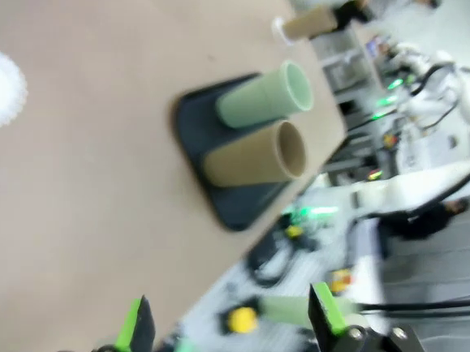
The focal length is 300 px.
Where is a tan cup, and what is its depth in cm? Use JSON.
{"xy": [269, 155], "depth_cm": 38.6}
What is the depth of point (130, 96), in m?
0.418
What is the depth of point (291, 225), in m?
0.854
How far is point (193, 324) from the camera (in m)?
0.605
